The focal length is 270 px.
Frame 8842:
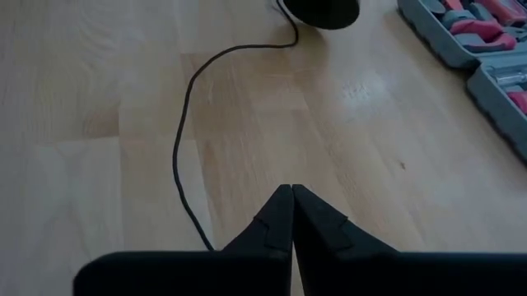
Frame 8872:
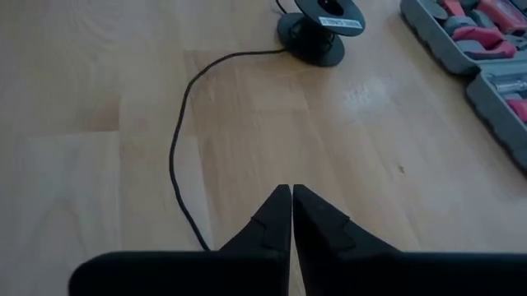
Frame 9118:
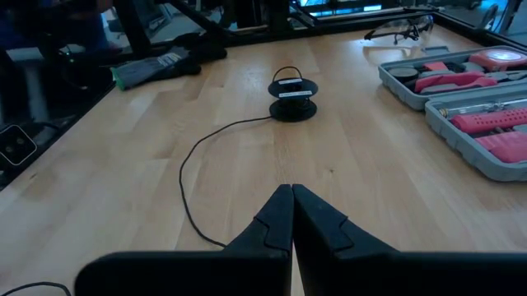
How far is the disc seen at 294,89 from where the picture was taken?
36.6cm, roughly.
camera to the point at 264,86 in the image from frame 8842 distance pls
About 20.4cm from the camera.
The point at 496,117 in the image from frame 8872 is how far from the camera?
Maybe 24.5cm.
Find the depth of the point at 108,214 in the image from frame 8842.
Somewhere near 13.5cm.
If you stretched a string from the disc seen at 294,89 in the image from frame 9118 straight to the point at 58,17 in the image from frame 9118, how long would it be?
roughly 69.7cm
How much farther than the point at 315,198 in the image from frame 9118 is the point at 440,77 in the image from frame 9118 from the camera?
The point at 440,77 in the image from frame 9118 is farther by 27.0cm.
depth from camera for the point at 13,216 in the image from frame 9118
About 28.2cm from the camera.
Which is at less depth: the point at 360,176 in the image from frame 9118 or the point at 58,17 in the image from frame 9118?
The nearer one is the point at 360,176 in the image from frame 9118.
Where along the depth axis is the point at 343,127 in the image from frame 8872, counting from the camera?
Depth: 20.6cm.
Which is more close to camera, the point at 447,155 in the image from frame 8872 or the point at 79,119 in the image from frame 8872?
Pretty sure it's the point at 79,119 in the image from frame 8872.
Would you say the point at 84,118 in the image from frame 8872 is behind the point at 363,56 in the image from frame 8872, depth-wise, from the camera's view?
Nope
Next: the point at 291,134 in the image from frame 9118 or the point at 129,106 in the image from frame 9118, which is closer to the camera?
The closer one is the point at 291,134 in the image from frame 9118.
